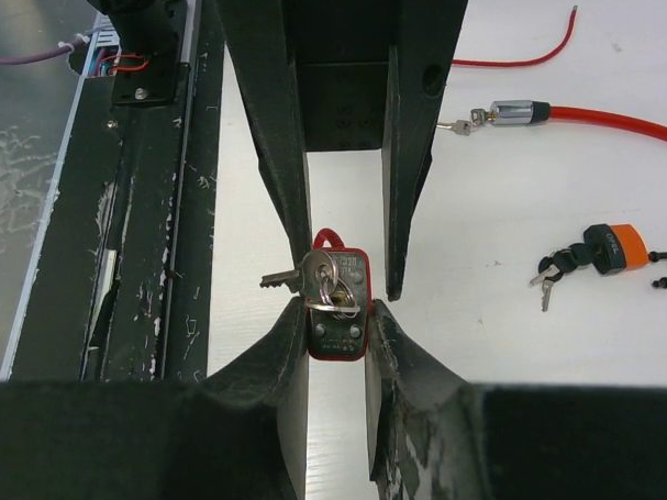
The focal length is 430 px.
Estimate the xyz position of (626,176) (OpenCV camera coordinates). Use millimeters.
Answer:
(307, -77, 441)

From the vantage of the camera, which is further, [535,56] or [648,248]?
[535,56]

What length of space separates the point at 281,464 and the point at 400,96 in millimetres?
116

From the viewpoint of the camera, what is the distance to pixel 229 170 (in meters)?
0.455

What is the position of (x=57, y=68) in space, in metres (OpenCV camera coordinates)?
(-0.337, -0.222, 0.530)

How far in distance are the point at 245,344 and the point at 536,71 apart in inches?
18.13

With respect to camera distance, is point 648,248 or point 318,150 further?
point 648,248

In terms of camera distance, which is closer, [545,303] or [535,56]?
[545,303]

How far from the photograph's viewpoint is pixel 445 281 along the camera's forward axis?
391mm

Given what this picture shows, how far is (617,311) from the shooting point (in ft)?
1.227

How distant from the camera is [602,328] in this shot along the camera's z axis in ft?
1.205

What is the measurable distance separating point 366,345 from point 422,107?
0.269 ft

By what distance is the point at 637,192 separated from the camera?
43.2 cm

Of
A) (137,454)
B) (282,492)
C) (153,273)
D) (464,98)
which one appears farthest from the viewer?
(464,98)

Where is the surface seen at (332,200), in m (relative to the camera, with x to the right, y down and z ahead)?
(-0.001, -0.050, 0.434)

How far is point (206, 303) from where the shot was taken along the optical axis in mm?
401

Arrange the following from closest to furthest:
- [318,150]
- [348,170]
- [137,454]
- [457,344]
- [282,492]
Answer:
1. [137,454]
2. [282,492]
3. [318,150]
4. [457,344]
5. [348,170]

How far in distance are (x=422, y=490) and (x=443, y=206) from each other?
38.7 centimetres

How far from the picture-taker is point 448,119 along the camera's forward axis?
482 mm

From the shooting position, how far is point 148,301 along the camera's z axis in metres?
0.387

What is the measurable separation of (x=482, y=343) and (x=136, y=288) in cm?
31.2

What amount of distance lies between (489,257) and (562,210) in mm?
97

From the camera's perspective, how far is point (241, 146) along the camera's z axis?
1.541ft
